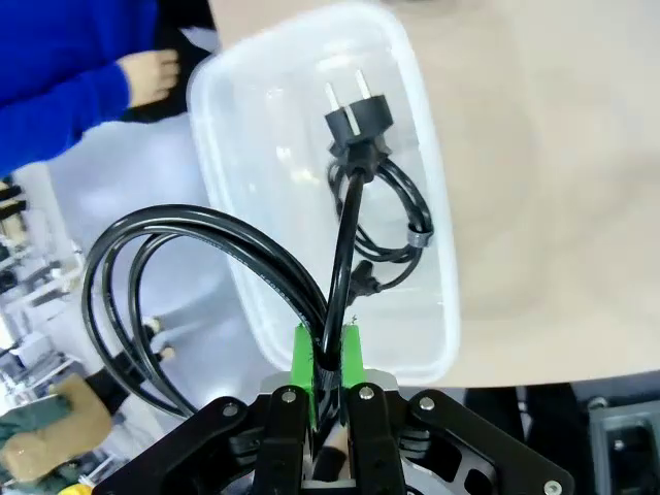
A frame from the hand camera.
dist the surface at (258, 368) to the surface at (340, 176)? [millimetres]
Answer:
Approx. 1841 mm.
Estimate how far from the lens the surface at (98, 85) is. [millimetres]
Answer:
Approx. 442 mm.
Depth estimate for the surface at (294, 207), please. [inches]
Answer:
Approx. 17.0 in.
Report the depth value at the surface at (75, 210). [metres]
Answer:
Approx. 2.333 m.
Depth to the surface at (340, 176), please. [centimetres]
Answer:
Approx. 36.4 cm.
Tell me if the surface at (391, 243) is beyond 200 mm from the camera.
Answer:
Yes.
